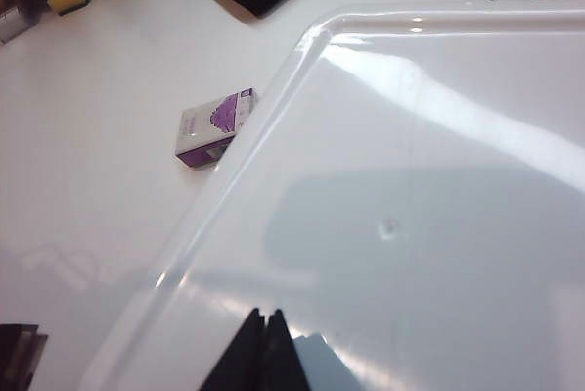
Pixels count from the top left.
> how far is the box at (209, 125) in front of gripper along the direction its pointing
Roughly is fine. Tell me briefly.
About 11 inches along the axis.
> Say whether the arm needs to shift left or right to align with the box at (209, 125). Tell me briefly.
I'd say left.
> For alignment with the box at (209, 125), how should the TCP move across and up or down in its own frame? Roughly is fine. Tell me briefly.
Move 3 inches left and 4 inches down.
